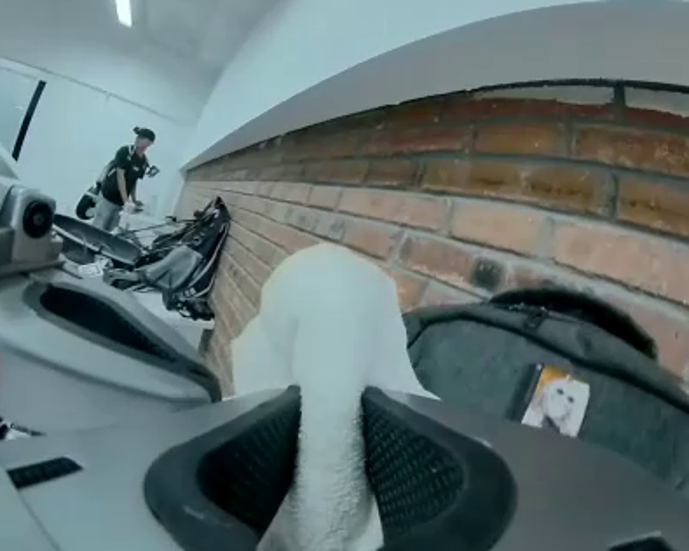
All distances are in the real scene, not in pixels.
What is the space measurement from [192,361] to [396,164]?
41.0 centimetres

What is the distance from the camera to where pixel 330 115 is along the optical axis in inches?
19.78

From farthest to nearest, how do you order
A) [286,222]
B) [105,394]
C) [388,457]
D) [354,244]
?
1. [286,222]
2. [354,244]
3. [388,457]
4. [105,394]

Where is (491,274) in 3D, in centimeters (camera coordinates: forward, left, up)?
(27.4, -16.2, 0.0)

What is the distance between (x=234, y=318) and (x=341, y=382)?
2.389ft

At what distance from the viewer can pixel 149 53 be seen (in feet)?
8.45

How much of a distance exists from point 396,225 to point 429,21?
27.2cm

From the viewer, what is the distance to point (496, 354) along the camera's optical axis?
183mm

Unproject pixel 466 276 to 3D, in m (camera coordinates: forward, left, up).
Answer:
(0.294, -0.142, -0.002)

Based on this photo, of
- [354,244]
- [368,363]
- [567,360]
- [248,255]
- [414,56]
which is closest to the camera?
[368,363]

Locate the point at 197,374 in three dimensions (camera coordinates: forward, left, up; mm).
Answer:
(91, 56, -39)

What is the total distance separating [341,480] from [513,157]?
352mm

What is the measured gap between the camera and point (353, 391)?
0.330 feet

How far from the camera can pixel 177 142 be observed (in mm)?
3210

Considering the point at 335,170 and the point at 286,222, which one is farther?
the point at 286,222

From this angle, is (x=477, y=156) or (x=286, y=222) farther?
(x=286, y=222)

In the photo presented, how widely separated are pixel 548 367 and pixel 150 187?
446.7cm

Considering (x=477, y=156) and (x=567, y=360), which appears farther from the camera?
(x=477, y=156)

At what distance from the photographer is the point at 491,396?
163mm

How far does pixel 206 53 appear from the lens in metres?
2.65

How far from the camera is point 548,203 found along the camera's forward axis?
0.24 metres

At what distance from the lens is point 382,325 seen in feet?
0.40

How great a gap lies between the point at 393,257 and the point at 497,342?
212 millimetres
